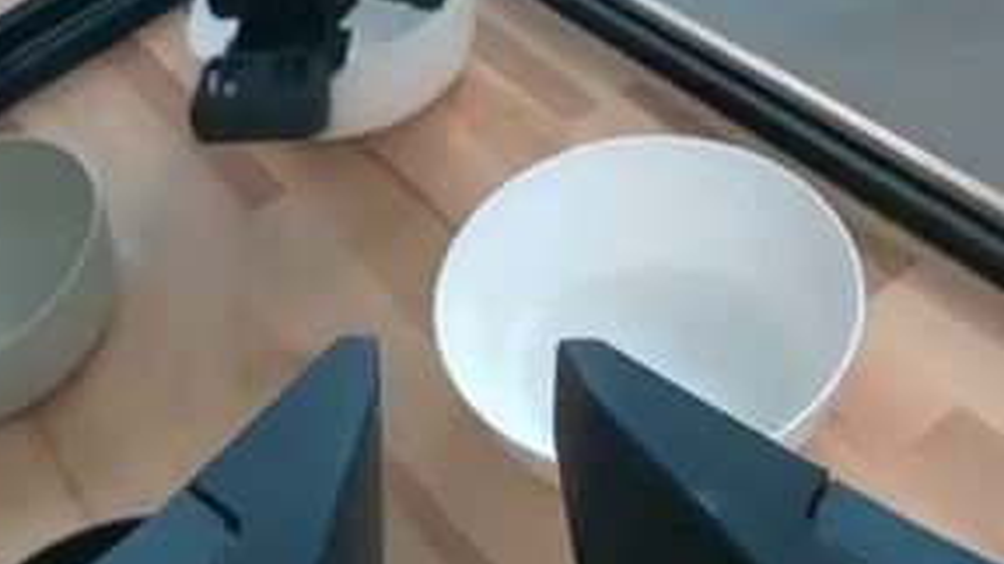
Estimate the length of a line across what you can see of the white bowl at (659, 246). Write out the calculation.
Actual size ≈ 16.0 cm
Edges: (435, 328), (862, 272)
Apparent size = √((862 − 435)² + (328 − 272)²) = 431 px
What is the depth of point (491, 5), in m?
0.674
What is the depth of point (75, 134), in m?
0.691
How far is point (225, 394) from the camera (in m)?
0.526
